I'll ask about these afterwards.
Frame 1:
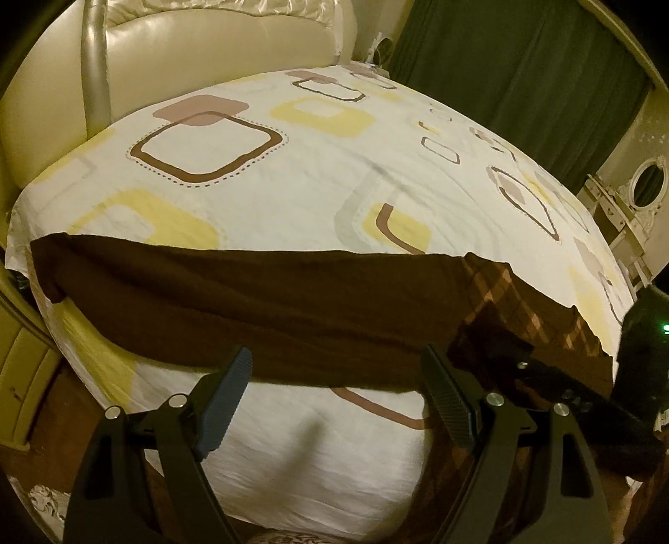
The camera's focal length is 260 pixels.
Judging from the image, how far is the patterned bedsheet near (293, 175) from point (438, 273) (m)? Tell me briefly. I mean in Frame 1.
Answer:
0.215 meters
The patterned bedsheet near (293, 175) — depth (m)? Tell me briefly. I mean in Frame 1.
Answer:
Maybe 0.311 meters.
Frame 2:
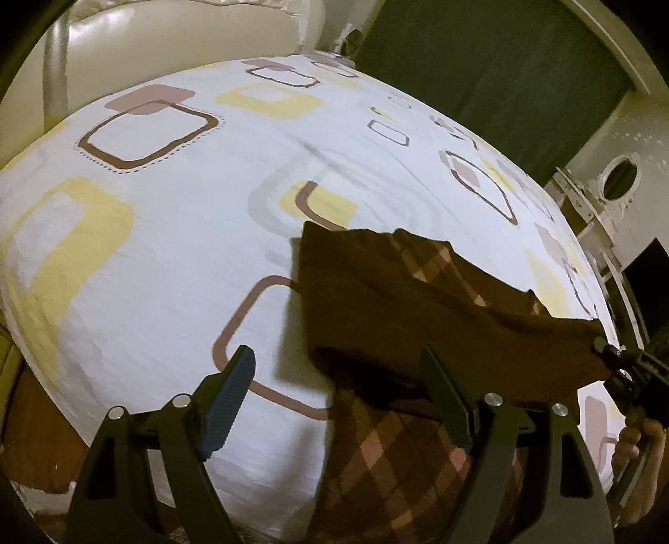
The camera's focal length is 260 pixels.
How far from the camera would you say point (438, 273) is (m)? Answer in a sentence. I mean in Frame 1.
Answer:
The depth is 0.253 meters.
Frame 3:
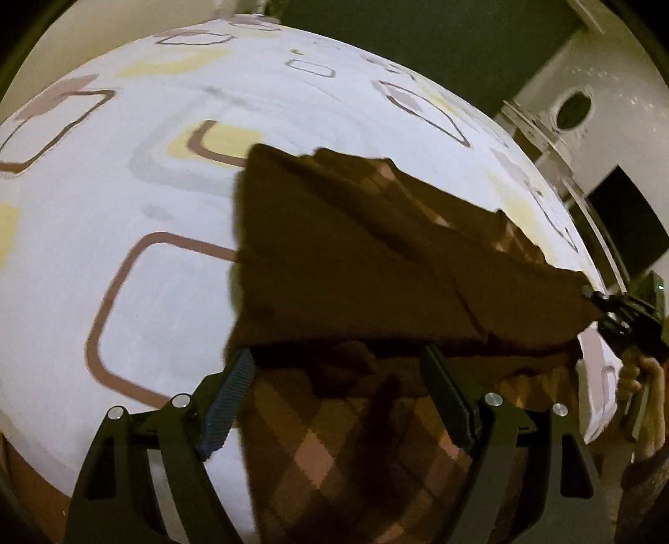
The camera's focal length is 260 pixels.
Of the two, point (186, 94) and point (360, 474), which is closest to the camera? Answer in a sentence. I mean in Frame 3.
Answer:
That's point (360, 474).
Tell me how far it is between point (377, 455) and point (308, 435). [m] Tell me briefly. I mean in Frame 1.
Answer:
Roughly 0.052 meters in a straight line.
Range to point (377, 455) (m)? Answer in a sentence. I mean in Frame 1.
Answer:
It's about 0.150 meters away.
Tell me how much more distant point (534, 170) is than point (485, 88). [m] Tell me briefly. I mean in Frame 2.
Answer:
Something like 0.388 meters.
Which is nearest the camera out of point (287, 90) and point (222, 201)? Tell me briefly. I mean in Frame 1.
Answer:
Point (222, 201).
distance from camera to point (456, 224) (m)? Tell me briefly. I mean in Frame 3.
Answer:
Around 0.226 meters.
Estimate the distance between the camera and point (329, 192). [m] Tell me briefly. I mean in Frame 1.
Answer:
About 0.307 meters.
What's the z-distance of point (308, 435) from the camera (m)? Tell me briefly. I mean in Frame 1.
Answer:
Somewhere near 0.150 meters.
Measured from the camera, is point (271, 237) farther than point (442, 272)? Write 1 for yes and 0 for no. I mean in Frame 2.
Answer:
0
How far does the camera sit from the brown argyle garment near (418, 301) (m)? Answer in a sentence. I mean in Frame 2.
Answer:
The brown argyle garment near (418, 301) sits about 0.221 meters away.
